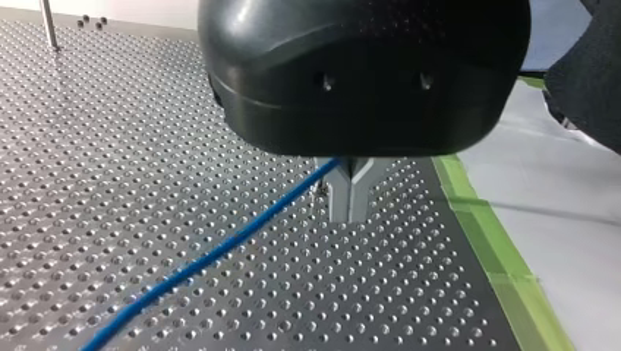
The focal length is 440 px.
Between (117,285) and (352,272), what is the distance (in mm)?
197

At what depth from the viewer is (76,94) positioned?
579 millimetres

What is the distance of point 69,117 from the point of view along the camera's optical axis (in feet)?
1.747

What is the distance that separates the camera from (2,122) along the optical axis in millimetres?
504

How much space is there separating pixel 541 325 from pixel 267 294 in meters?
0.239

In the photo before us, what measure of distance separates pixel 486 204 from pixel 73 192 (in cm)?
44.4

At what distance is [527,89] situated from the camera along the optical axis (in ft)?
2.897

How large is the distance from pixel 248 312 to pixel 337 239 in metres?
0.121

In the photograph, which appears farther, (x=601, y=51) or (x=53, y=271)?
(x=601, y=51)

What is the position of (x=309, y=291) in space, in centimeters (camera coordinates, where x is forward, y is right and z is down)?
(37.7, -0.5, 8.7)

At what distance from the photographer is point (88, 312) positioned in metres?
0.330

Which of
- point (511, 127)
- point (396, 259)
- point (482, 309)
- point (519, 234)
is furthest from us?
point (511, 127)

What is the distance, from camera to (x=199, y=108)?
59.8cm

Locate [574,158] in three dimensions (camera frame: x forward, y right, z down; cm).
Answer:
(67.9, 39.4, -4.7)

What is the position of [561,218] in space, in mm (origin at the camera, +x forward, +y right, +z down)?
(529, 291, 35)

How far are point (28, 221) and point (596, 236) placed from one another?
58.9cm

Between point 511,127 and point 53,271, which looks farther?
point 511,127

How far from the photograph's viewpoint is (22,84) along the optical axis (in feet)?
1.894

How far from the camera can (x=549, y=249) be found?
1.562 feet

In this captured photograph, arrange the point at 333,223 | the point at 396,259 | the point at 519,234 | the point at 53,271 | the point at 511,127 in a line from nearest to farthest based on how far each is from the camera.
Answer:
1. the point at 53,271
2. the point at 396,259
3. the point at 333,223
4. the point at 519,234
5. the point at 511,127

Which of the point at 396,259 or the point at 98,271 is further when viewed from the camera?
the point at 396,259

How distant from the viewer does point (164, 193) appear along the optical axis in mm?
450

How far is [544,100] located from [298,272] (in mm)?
702
